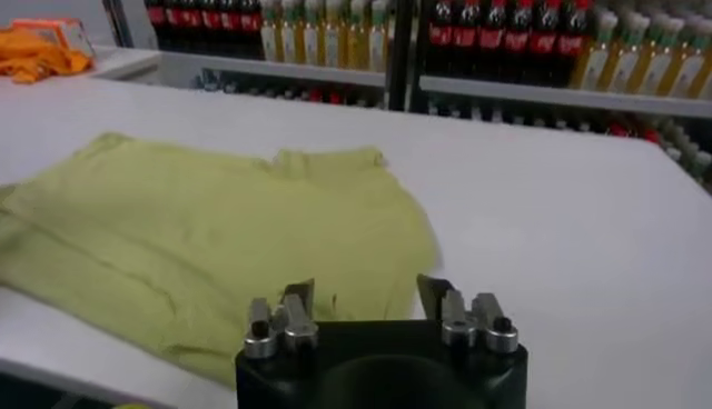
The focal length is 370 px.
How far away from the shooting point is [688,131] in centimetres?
118.9

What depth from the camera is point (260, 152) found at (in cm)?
56.5

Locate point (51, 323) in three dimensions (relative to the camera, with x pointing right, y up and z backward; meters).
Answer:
(-0.259, -0.097, -0.308)

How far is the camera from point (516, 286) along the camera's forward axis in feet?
1.167

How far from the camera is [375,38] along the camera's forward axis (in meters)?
1.121

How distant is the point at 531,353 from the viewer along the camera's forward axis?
296 millimetres

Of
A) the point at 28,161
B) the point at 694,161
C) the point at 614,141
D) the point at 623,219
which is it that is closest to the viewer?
the point at 623,219

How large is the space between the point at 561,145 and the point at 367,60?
73.6 cm

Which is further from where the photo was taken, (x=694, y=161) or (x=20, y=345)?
(x=694, y=161)

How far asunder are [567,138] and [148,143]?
691 millimetres

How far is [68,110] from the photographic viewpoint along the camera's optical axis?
27.04 inches

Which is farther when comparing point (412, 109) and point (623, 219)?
point (412, 109)

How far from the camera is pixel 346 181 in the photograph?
0.499 m

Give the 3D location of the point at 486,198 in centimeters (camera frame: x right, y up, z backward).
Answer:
(16.5, 1.3, -47.9)

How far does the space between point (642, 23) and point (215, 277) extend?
1.182m

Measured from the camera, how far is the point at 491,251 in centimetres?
39.5

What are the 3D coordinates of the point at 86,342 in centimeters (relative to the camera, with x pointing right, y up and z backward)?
(-22.0, -10.8, -29.3)

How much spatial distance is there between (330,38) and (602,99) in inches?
32.05

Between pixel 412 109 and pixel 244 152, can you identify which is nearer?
pixel 244 152

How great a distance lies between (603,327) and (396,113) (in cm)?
49.2

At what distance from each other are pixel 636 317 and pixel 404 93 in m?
0.883

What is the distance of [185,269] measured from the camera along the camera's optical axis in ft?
1.180

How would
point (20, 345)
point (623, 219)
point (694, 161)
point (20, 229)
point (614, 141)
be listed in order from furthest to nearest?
point (694, 161), point (614, 141), point (623, 219), point (20, 229), point (20, 345)
